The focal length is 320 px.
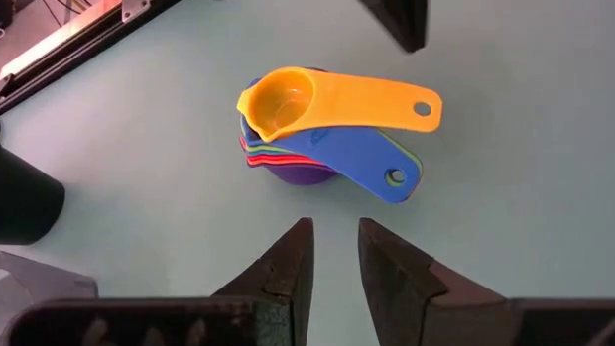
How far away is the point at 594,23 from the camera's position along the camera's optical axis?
0.760 ft

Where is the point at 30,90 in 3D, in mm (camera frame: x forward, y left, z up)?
(495, 432, 128)

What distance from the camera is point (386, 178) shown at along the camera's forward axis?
18.1 cm

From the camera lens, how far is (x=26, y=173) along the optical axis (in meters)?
0.336

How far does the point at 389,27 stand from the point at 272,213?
16.1 centimetres

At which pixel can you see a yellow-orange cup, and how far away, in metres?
(284, 98), 0.221 metres

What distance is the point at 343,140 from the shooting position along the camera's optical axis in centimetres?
18.9

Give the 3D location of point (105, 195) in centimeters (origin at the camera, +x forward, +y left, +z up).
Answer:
(34.9, 22.1, -2.5)

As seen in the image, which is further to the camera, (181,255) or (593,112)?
(181,255)

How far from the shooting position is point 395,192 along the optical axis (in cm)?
17.7

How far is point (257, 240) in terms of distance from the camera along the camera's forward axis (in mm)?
259

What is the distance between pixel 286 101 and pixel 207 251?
0.144 m

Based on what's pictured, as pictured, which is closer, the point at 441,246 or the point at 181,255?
the point at 441,246

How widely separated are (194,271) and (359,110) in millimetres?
190

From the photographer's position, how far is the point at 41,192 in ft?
1.134

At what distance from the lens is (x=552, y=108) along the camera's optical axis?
0.218 meters

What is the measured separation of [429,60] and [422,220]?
0.455 feet

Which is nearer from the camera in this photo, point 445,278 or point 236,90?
point 445,278
